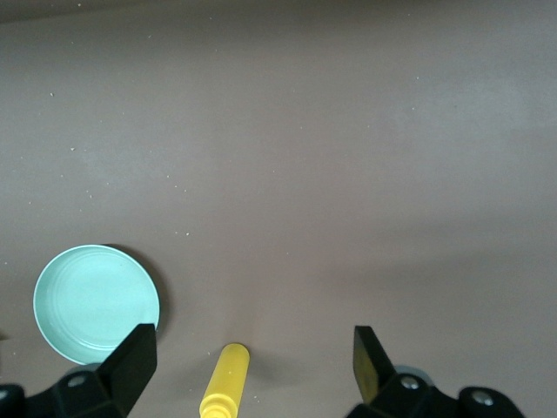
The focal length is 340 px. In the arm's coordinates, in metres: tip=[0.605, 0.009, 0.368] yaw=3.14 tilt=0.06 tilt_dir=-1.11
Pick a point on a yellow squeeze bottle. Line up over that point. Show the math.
Yellow squeeze bottle: pixel (227, 383)
Where the gripper would land: (277, 233)
Offset right in the image ≈ -0.068 m
Offset up in the image ≈ -0.185 m
Image right, in the arm's axes = (cos(yaw), sin(yaw)) = (cos(3.14), sin(3.14)) = (-1.000, 0.002)
Image up, in the arm's axes = (-sin(yaw), cos(yaw)) = (-0.002, -1.000)
Move = offset right × image right + offset up × image up = -0.068 × (-1.000, 0.002) + (-0.185) × (-0.002, -1.000) = (0.068, 0.185) m
Goal = tip + move = (0.605, 0.009) + (0.068, 0.185) = (0.673, 0.194) m
Distance to move = √(0.068² + 0.185²) = 0.197 m
Lined up before moving (within 0.02 m)? 0.197 ≥ 0.02, so no
